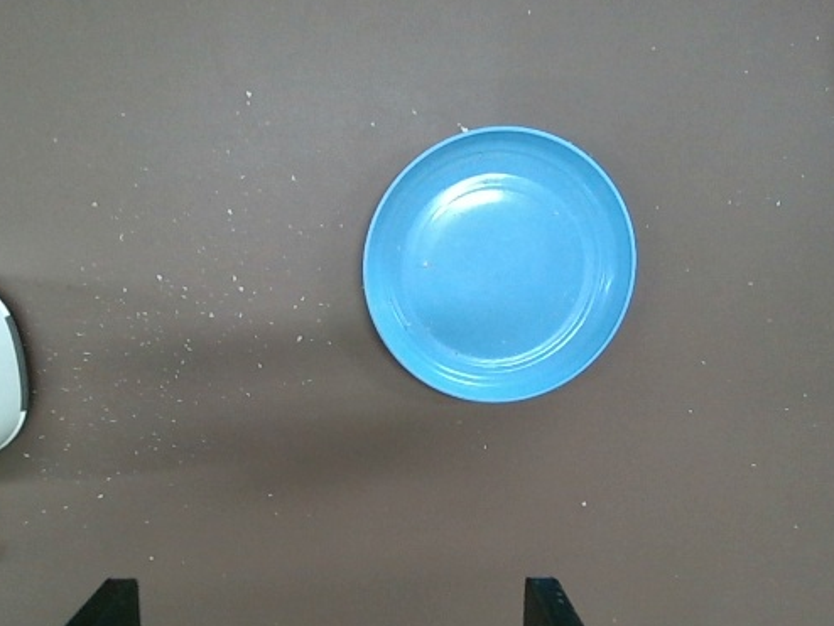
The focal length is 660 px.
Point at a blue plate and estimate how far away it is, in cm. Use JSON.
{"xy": [498, 262], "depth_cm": 48.8}
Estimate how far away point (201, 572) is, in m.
0.526
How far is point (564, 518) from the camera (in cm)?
54.2
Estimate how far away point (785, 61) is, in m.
0.483
